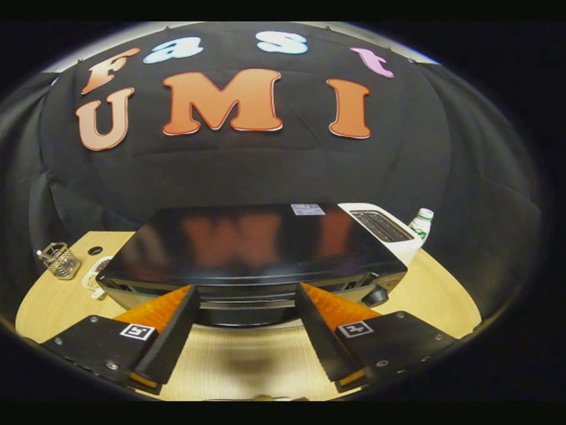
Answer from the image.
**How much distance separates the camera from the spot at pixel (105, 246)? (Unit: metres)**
0.489 metres

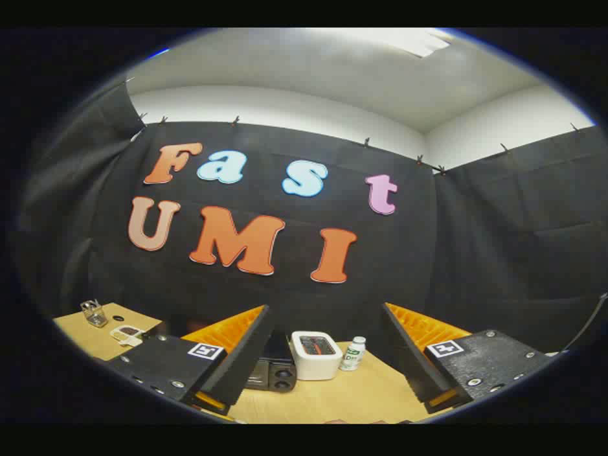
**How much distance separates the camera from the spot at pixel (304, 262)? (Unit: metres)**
0.806 metres

